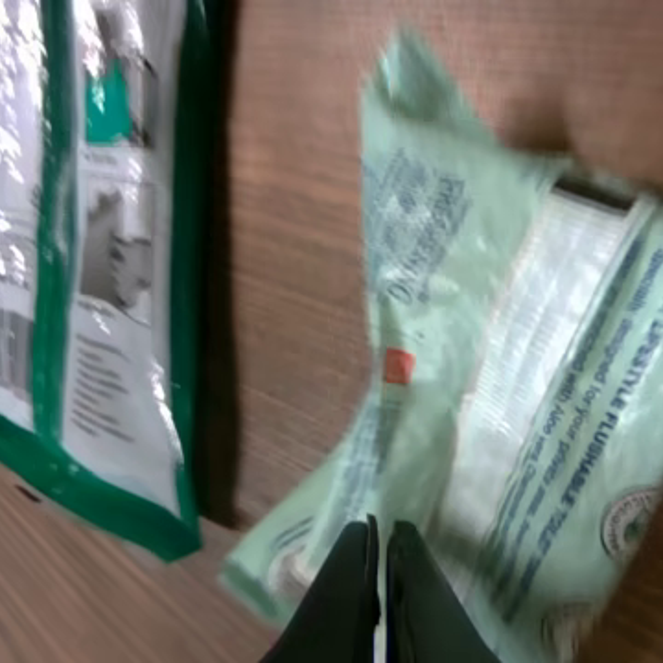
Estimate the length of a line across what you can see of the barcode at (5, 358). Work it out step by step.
Real span: about 2.9 cm
Edges: (5, 310), (5, 385)
Apparent span = 385 - 310 = 75 px
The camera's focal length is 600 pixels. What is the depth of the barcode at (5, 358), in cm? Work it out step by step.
Distance from the camera = focal length * real span / apparent span = 600 * 2.9 / 75 = 23.2 cm
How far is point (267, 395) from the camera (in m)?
0.17
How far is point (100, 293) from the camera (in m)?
0.18
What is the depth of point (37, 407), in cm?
21.2
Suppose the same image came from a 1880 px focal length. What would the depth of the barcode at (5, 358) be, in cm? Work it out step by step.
Distance from the camera = focal length * real span / apparent span = 1880 * 2.9 / 75 = 72.7 cm
